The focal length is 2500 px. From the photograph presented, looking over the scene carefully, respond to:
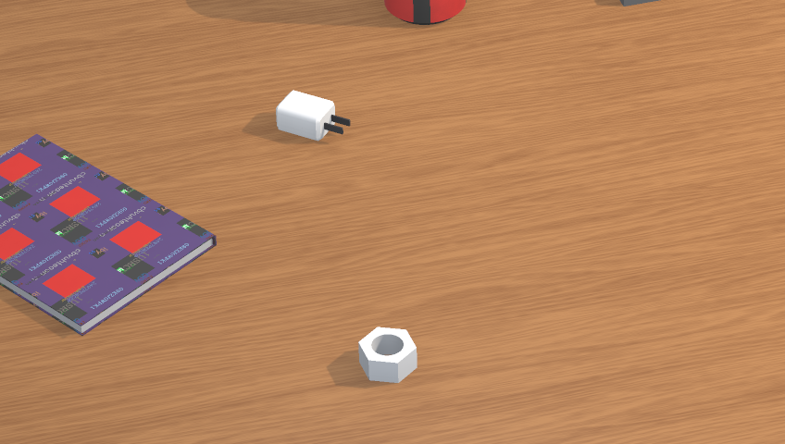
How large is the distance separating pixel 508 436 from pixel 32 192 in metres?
0.48

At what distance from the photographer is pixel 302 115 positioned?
210.7 cm

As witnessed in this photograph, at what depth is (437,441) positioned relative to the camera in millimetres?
1825

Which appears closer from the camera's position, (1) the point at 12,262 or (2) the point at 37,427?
(2) the point at 37,427

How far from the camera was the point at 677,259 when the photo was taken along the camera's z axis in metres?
1.98

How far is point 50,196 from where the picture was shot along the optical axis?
2049 millimetres

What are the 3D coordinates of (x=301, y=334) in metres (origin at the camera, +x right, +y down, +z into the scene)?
(-0.070, 0.086, 1.922)

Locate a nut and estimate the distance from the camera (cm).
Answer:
(384, 363), 186.5 cm

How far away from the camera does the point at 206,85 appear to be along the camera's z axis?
7.173ft

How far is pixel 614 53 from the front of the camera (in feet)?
7.25

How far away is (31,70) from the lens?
2.21m

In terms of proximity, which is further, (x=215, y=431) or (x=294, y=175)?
(x=294, y=175)

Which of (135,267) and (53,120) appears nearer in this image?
(135,267)

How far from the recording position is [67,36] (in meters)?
2.25

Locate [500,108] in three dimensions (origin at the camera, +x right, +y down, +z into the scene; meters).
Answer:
(0.093, -0.097, 2.148)

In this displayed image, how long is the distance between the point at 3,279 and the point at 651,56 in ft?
2.01

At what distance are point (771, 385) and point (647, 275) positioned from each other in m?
0.15

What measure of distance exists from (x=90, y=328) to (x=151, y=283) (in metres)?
0.07
